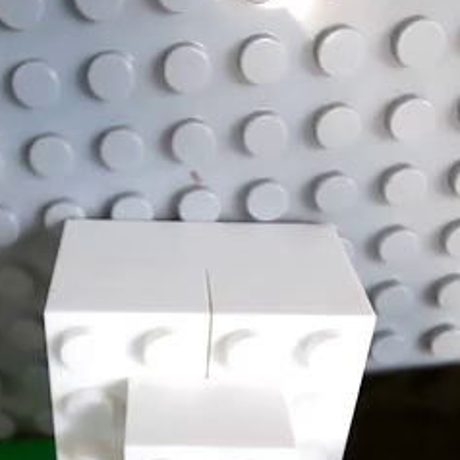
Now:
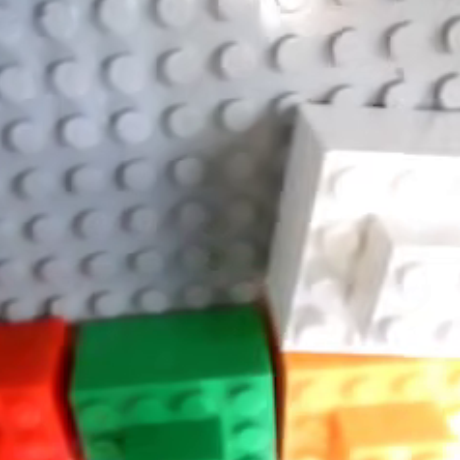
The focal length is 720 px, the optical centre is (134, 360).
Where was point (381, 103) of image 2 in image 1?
[175, 215]
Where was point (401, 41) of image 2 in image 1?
[185, 142]
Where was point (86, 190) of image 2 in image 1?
out of view
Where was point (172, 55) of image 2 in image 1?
out of view
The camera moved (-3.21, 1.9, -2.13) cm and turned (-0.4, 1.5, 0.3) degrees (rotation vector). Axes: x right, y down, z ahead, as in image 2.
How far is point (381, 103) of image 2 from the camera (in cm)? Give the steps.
In image 1: (175, 215)
Lens distortion: small
Corrected for the turn = (175, 215) rotated by (0.4, -1.5, -0.3) degrees = (155, 210)
Parallax in x = 155 − 381 = -226 px
Pixels from centre = 155 − 134 = 21 px
Depth = (focal length × move right − pixels from centre × move ahead) / parallax = (720 × (-3.21) − 21 × (-2.13)) / (-226) = (-2311.2 − (-44.73)) / (-226) = -2266.47 / (-226) = 10.0 cm
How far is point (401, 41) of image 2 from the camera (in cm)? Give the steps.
In image 1: (185, 142)
Lens distortion: too large to triangulate
Estimated depth ≈ 9.7 cm
